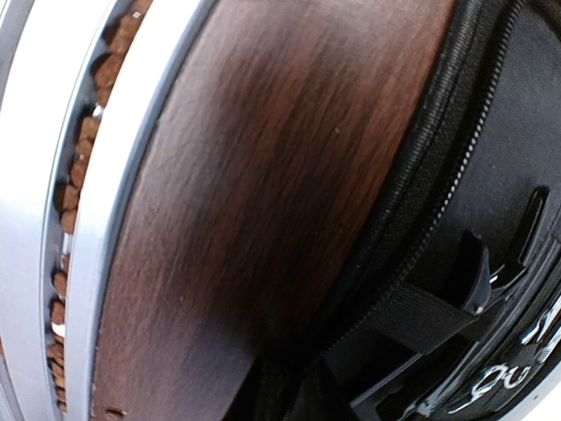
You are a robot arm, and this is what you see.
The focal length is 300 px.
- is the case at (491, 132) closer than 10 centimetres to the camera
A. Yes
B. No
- A.
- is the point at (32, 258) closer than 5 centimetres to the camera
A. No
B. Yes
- A.
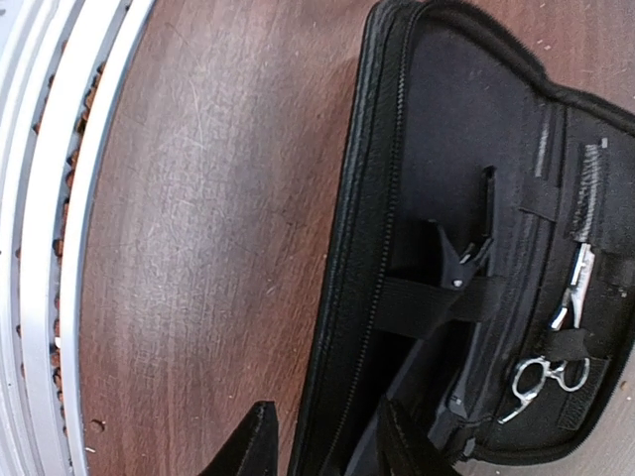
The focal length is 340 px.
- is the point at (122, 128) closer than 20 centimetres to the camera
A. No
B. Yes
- B.
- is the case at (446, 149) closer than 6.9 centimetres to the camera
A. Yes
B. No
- B.
